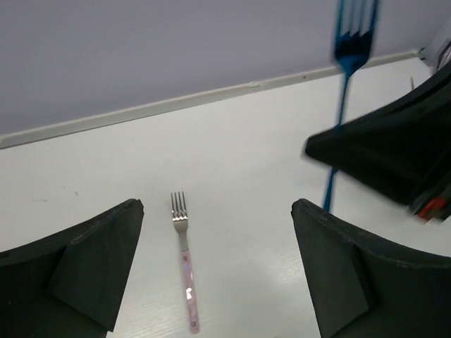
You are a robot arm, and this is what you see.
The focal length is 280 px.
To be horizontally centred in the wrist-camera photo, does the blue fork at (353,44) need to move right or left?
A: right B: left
B: left
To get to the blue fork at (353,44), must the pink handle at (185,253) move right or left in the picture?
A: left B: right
B: right
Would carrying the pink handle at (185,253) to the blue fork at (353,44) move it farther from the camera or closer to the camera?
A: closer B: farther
A: closer
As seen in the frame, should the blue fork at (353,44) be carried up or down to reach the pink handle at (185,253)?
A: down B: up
A: down
